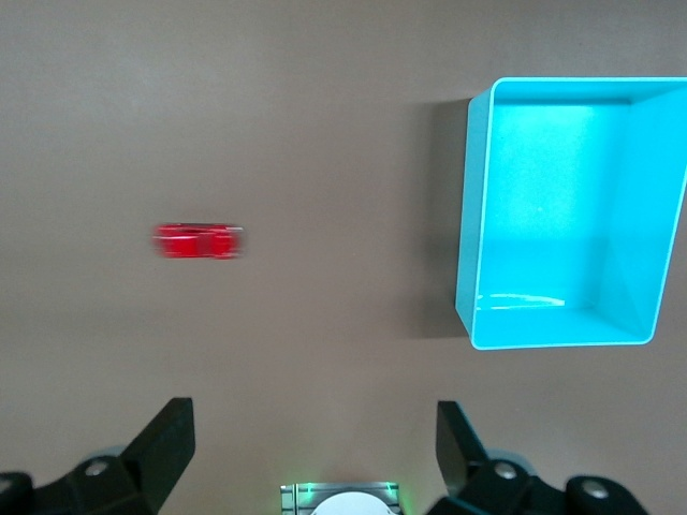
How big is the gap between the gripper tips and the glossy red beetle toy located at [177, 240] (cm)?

about 43.6 centimetres

